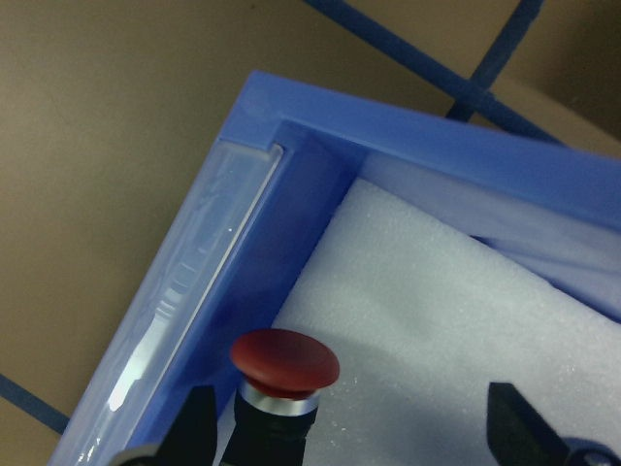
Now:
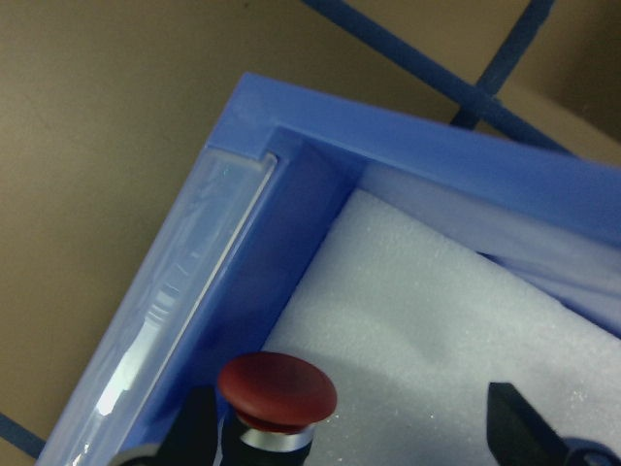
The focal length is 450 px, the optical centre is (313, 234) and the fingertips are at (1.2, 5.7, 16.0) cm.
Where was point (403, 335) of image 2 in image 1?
[401, 313]
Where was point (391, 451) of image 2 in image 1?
[391, 422]
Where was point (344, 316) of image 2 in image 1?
[347, 297]
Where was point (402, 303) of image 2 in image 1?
[400, 284]
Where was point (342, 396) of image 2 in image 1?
[344, 370]
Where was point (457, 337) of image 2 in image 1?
[452, 315]
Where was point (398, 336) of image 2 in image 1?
[396, 314]
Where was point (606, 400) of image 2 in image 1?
[592, 373]
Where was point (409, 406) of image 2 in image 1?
[408, 379]
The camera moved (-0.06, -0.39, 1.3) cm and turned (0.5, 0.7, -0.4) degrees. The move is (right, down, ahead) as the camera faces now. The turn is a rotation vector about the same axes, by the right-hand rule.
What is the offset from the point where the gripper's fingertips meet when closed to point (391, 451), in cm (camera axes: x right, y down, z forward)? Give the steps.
Same point in image 1: (391, 422)
Lens distortion: small
Corrected for the turn = (391, 422) rotated by (-0.5, -0.7, 0.4) degrees = (384, 427)
Parallax in y = 427 - 451 = -24 px
Pixels from centre = 427 - 234 = 193 px
Depth = (focal length * move down - pixels from centre * move ahead) / parallax = (450 * (-0.39) - 193 * 1.3) / (-24) = (-175.5 - 250.9) / (-24) = -426.4 / (-24) = 17.8 cm
Right of the camera = (x - centre x) * depth / focal length = (391 - 313) * 17.8 / 450 = 3.1 cm
Down from the camera = (y - centre y) * depth / focal length = (451 - 234) * 17.8 / 450 = 8.6 cm
Offset = (right, down, depth) - fingertips = (3.1, 8.6, 17.8) - (1.2, 5.7, 16.0) = (1.9, 2.9, 1.8) cm
If I closed now, would that point be between the fingertips? no
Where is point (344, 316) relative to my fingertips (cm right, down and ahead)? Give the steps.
Same point in image 1: (347, 297)
Lens distortion: small
Corrected for the turn = (347, 297) rotated by (-0.5, -0.7, 0.4) degrees = (341, 301)
Parallax in y = 301 - 316 = -15 px
Pixels from centre = 301 - 234 = 67 px
Depth = (focal length * move down - pixels from centre * move ahead) / parallax = (450 * (-0.39) - 67 * 1.3) / (-15) = (-175.5 - 87.1) / (-15) = -262.6 / (-15) = 17.5 cm
Right of the camera = (x - centre x) * depth / focal length = (344 - 313) * 17.5 / 450 = 1.2 cm
Down from the camera = (y - centre y) * depth / focal length = (316 - 234) * 17.5 / 450 = 3.2 cm
Offset = (right, down, depth) - fingertips = (1.2, 3.2, 17.5) - (1.2, 5.7, 16.0) = (0.0, -2.5, 1.5) cm
If I closed now, would that point be between the fingertips? no
